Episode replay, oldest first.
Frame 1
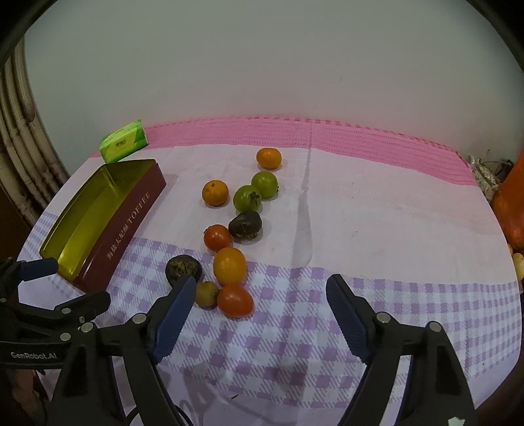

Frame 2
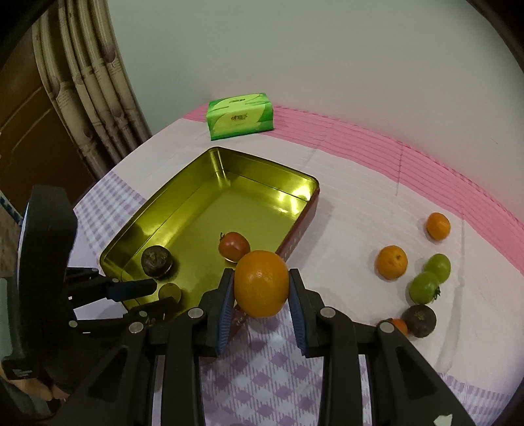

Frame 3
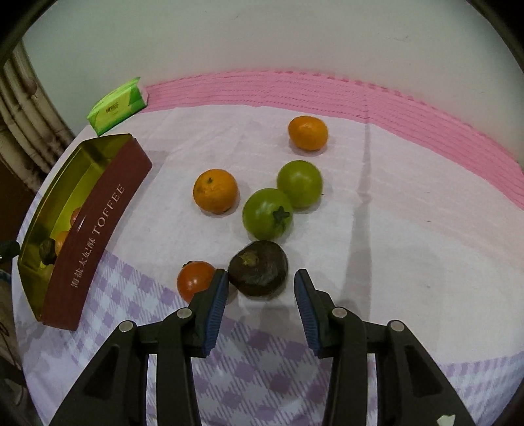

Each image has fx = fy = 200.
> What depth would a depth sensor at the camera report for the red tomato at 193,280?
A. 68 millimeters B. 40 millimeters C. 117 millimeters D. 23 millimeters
C
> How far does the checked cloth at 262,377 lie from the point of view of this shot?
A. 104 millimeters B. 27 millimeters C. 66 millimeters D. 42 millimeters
A
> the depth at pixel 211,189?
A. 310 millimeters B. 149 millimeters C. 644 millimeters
B
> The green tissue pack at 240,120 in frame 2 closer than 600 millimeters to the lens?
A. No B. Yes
B
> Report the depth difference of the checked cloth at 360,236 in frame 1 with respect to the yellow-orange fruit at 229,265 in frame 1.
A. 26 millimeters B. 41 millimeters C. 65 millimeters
B
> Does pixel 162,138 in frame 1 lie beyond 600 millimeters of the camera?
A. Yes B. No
B
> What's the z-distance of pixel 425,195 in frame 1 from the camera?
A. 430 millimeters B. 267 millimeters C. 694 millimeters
B
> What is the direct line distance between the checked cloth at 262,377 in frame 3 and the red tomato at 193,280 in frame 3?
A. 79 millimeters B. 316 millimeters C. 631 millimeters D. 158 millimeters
A
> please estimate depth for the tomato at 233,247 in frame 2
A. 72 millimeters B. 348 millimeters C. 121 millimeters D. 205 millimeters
D
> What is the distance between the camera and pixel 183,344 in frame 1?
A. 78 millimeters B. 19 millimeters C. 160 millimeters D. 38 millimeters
C
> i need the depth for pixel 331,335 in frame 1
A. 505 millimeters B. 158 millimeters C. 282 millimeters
B
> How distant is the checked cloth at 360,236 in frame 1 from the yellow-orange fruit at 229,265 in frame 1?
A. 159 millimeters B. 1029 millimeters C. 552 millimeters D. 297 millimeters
A
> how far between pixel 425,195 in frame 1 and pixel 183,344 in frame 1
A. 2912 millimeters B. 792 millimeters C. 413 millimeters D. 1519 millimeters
C
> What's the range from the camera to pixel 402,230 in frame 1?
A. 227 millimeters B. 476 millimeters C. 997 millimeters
A
